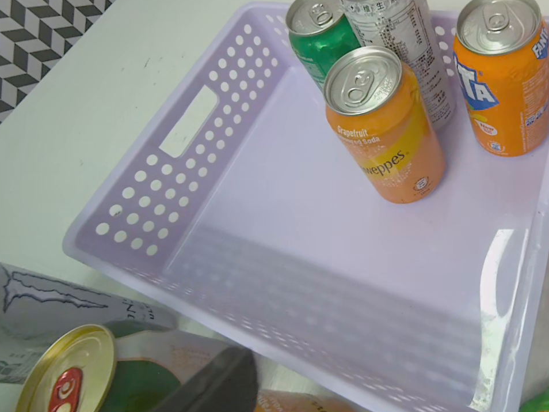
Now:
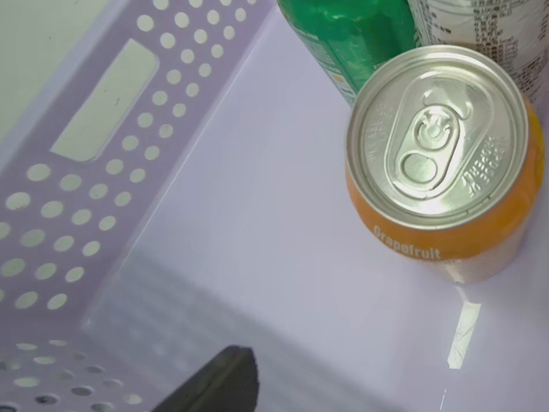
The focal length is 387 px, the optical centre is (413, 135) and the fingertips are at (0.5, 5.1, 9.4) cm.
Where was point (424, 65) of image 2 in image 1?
[357, 57]
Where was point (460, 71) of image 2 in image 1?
[373, 56]
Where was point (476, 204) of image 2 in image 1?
[380, 103]
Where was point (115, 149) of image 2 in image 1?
[191, 152]
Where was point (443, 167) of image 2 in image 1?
[366, 92]
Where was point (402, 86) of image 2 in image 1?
[349, 67]
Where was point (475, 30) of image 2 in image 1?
[381, 38]
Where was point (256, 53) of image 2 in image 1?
[276, 98]
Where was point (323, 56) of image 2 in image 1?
[316, 72]
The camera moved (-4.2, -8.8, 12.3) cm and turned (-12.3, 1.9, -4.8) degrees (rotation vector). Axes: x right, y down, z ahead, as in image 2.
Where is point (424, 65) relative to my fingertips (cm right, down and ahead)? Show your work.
In image 1: (357, 57)
Lens distortion: small, but non-square pixels can throw off triangulation
Estimated depth ≈ 12.5 cm
Right of the camera ≈ 0.4 cm
Down from the camera ≈ -2.1 cm
From the fingertips = (right, down, depth) − fingertips = (0.4, -2.1, 12.5) − (0.5, 5.1, 9.4) = (-0.1, -7.2, 3.1) cm
Between the fingers? no
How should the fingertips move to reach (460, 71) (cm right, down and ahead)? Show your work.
In image 1: (373, 56)
Lens distortion: small
Without the rotation = (373, 56) rotated by (12.3, -1.9, 4.8) degrees = (368, -40)
Shift in y = -40 − 71 = -111 px
Pixels from centre = -40 − 135 = -175 px
Depth = (focal length × move down − pixels from centre × move ahead) / shift = (387 × (-8.8) − (-175) × 12.3) / (-111) = (-3405.6 − (-2152.5)) / (-111) = -1253.1 / (-111) = 11.3 cm
Right of the camera = (x − centre x) × depth / focal length = (460 − 413) × 11.3 / 387 = 1.4 cm
Down from the camera = (y − centre y) × depth / focal length = (71 − 135) × 11.3 / 387 = -1.9 cm
From the fingertips = (right, down, depth) − fingertips = (1.4, -1.9, 11.3) − (0.5, 5.1, 9.4) = (0.9, -7.0, 1.9) cm
Between the fingers? no
